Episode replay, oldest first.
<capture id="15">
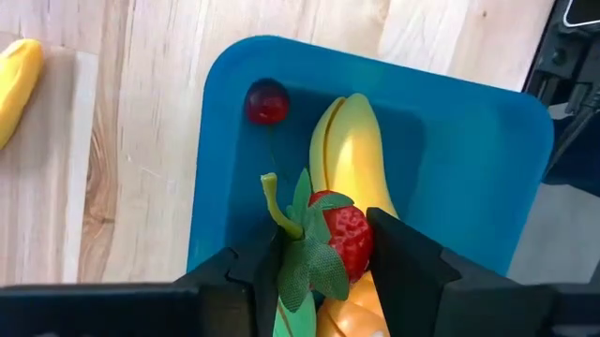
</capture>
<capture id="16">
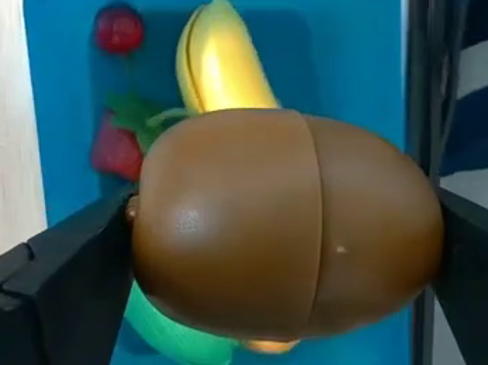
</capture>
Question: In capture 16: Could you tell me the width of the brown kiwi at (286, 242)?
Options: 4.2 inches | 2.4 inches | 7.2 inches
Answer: 2.4 inches

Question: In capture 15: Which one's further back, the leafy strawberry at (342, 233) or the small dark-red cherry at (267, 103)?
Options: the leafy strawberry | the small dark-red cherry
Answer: the small dark-red cherry

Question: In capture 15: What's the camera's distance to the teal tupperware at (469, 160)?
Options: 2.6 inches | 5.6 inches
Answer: 5.6 inches

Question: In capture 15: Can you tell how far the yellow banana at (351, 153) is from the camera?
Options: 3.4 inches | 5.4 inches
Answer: 5.4 inches

